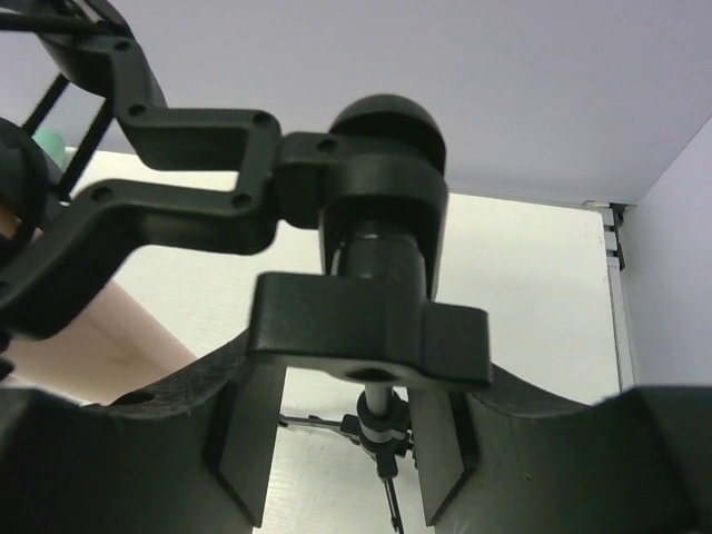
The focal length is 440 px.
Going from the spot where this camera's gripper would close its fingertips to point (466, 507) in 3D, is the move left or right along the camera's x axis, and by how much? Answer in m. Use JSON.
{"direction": "right", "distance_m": 0.022}

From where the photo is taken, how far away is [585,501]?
43 millimetres

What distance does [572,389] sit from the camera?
0.34 metres

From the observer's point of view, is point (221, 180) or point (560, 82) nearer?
point (560, 82)

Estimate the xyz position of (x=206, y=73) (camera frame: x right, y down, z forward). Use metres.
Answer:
(-0.132, -0.172, 0.390)

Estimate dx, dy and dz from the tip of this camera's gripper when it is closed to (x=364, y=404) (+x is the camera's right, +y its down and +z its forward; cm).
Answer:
(0.7, 4.1, 3.9)

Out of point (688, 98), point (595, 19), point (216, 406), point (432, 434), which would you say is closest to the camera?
point (216, 406)

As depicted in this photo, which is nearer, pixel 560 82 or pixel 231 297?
pixel 560 82

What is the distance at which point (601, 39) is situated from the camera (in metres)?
0.30

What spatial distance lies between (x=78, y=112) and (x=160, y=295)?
23.4cm

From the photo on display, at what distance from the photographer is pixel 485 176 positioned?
441 mm

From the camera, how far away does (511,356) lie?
35.6cm

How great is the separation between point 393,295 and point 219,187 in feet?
1.35

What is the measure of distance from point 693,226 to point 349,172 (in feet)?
1.19

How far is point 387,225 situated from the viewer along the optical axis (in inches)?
3.86

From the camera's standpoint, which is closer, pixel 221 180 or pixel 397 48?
pixel 397 48

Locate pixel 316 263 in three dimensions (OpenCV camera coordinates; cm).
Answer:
(-3.5, -0.2, 40.8)

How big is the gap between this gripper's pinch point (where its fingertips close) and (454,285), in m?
0.26

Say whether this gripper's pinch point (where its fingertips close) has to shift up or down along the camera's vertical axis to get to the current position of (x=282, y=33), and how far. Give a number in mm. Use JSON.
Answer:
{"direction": "up", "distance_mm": 202}

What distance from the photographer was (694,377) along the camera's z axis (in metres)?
0.31

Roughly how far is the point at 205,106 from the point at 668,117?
40.5 cm

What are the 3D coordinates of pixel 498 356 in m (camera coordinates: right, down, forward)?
(0.118, 0.074, 0.357)

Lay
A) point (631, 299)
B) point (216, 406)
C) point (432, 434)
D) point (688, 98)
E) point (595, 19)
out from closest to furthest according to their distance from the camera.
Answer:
point (216, 406) → point (432, 434) → point (595, 19) → point (688, 98) → point (631, 299)

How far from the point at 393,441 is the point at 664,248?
0.31 meters

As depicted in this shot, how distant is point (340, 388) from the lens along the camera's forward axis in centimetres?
34.8

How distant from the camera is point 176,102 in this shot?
1.402 feet

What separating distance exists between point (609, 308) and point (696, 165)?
0.13 meters
